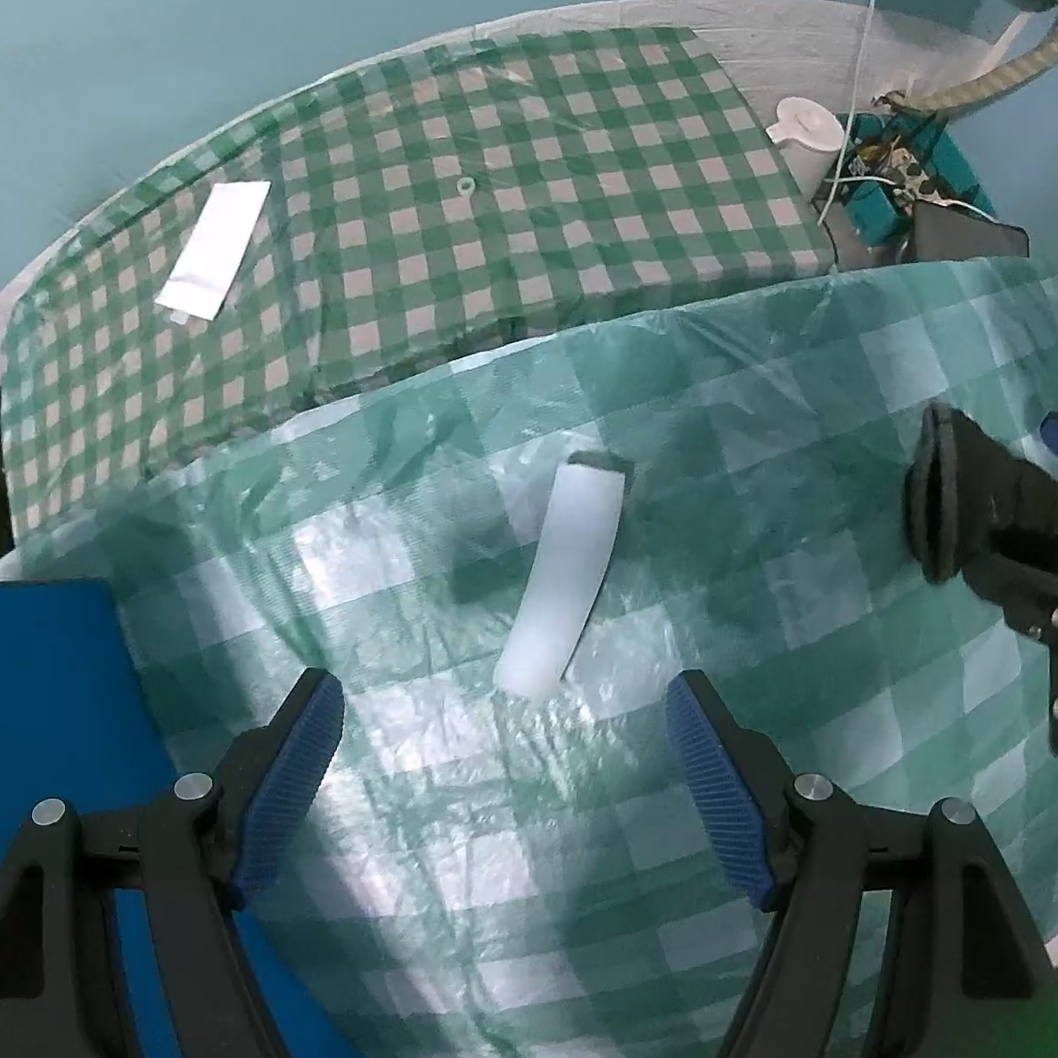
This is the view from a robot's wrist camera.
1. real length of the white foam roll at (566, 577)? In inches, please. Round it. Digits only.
3
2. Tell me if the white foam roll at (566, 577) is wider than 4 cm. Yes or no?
No
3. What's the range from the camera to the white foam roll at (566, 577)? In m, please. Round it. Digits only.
0.15
